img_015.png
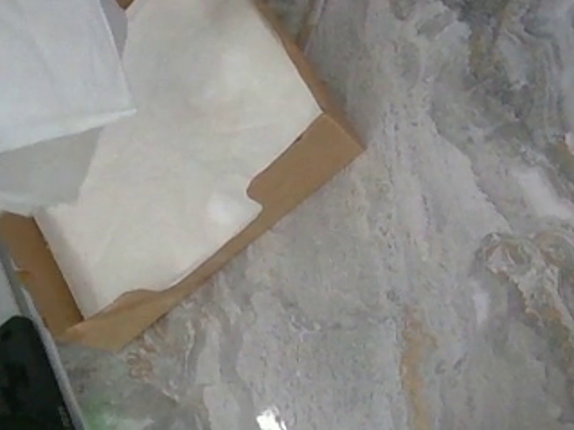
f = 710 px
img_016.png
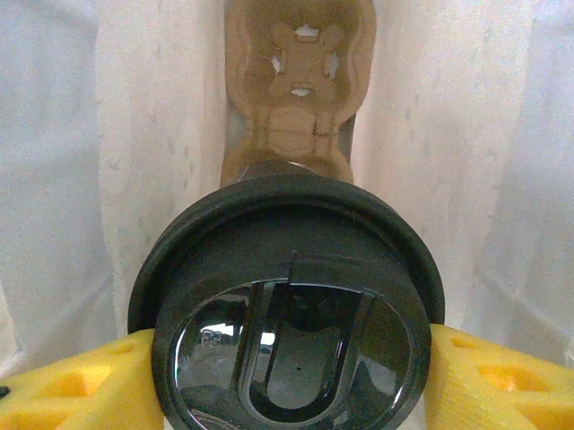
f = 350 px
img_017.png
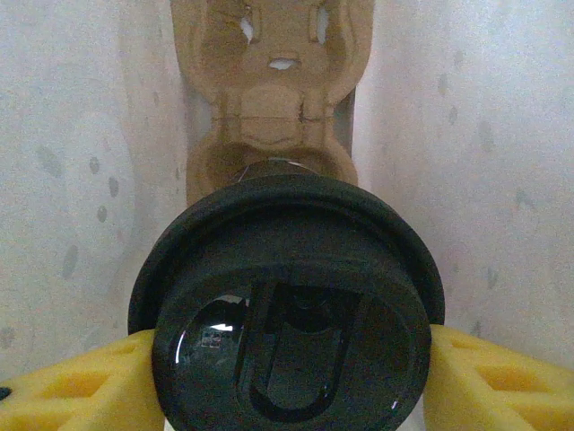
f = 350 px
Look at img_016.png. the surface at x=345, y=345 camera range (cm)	8.1
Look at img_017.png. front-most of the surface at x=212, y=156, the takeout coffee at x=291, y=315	takeout coffee at x=291, y=315
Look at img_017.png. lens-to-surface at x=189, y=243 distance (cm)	8.5
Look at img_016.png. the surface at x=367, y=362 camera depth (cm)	8.2
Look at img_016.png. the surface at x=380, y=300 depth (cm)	7.7
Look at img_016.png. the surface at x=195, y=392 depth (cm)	8.1
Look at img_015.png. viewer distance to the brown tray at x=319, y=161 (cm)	39.4
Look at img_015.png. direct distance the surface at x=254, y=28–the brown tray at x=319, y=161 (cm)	10.5
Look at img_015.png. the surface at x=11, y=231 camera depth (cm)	45.8
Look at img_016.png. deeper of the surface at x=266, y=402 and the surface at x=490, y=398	surface at x=266, y=402
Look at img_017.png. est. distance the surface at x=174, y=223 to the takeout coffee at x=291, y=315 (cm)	3.7
